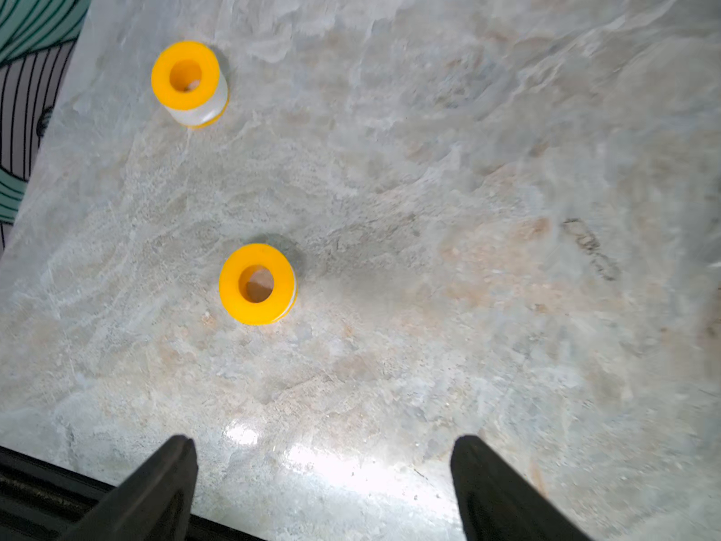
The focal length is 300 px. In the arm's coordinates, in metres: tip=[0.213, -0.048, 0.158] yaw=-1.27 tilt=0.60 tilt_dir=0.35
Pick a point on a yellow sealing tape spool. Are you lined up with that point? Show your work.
Yellow sealing tape spool: pixel (255, 256)
Spot straight below the gripper: (330, 365)
Gap right in the picture ≈ -0.062 m
Gap up in the picture ≈ 0.085 m
Picture right, in the arm's axes = (cos(yaw), sin(yaw)) = (cos(-1.27), sin(-1.27)) = (0.296, -0.955)
Picture up, in the arm's axes = (-sin(yaw), cos(yaw)) = (0.955, 0.296)
Move = gap right * picture right + gap up * picture up = -0.062 * (0.296, -0.955) + 0.085 * (0.955, 0.296) = (0.063, 0.084) m
Target = tip + move = (0.213, -0.048) + (0.063, 0.084) = (0.276, 0.036) m
Distance to move = sqrt(0.063^2 + 0.084^2) = 0.105 m
Lined up (within 0.02 m)? 0.105 >= 0.02, so no
